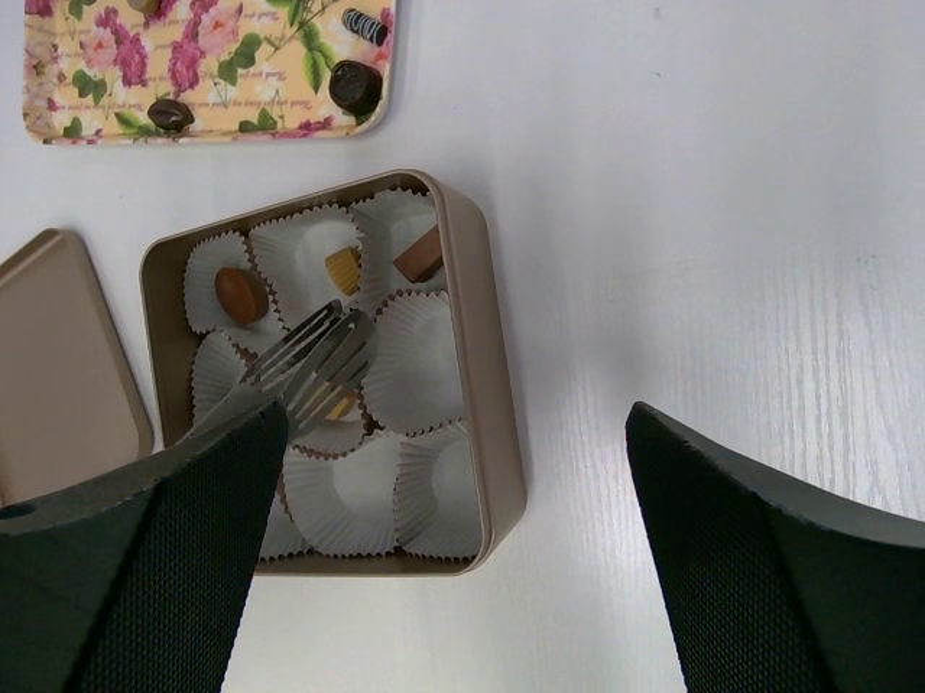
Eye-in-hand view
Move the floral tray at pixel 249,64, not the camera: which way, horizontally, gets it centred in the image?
right
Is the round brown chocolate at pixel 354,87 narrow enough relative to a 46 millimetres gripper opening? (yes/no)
yes
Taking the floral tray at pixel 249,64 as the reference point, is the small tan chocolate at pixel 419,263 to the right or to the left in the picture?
right
